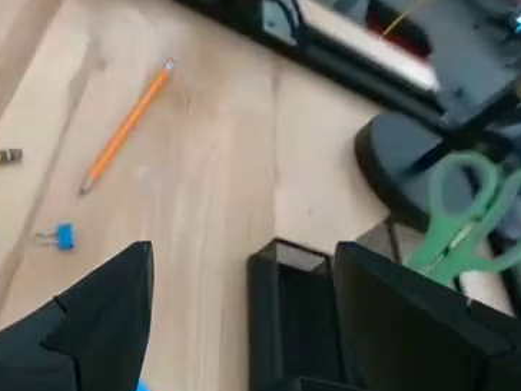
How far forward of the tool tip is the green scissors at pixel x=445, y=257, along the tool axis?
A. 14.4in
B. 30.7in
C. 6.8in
C
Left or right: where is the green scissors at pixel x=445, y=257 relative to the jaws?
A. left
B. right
B
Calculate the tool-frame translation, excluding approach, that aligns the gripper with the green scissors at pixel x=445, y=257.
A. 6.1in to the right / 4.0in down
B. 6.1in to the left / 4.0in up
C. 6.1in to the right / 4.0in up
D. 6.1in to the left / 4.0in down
A
